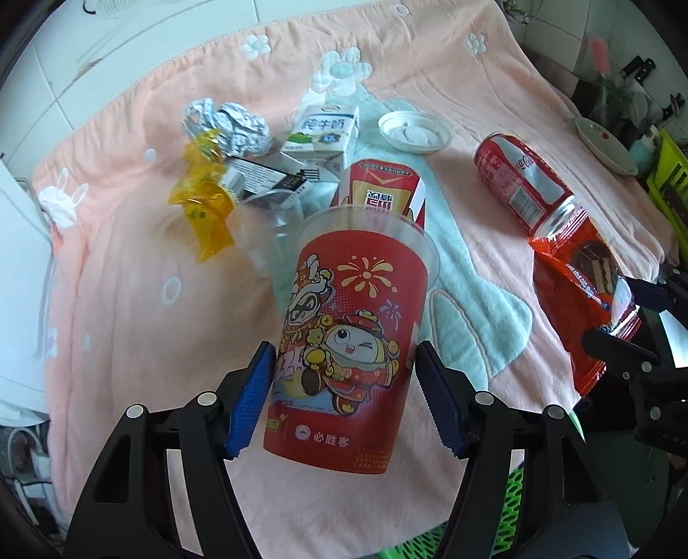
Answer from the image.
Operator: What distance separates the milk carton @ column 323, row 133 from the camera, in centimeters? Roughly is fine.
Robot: 24
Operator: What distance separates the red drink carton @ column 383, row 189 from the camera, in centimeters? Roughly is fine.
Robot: 16
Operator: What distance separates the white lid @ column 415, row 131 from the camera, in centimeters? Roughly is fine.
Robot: 29
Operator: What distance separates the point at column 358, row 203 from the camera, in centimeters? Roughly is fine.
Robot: 15
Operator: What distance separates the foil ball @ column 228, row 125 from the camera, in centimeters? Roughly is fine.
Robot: 22
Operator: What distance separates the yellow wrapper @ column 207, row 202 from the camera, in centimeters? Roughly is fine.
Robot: 17
